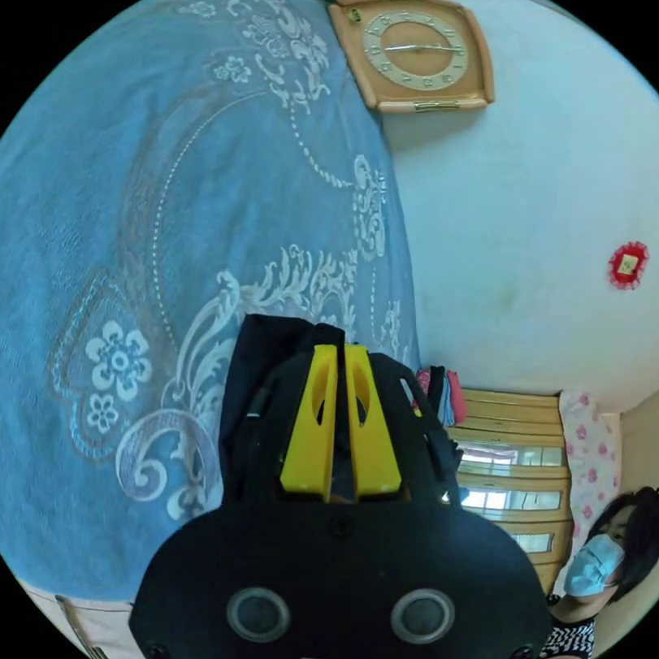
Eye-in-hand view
Prompt: Could you tell me how far apart point column 143, row 414 and point column 503, row 452 really are (meters)?
Response: About 3.1 m.

Prompt: does point column 479, row 479 exceed 1 m in distance from the camera
Reply YES or NO.
Response: YES.

Prompt: Quick one: depth of point column 418, row 362 (meters)?
Response: About 2.2 m.

